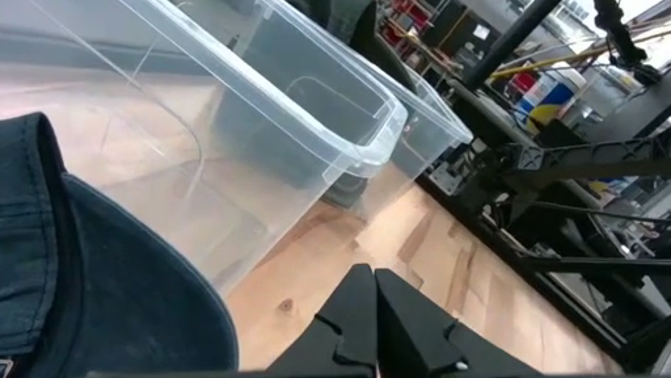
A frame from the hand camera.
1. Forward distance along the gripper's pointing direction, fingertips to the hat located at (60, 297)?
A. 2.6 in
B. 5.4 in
A. 2.6 in
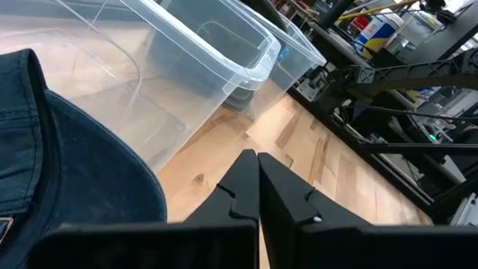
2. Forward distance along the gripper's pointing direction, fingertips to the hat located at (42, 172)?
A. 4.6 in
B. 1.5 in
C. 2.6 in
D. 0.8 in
C. 2.6 in
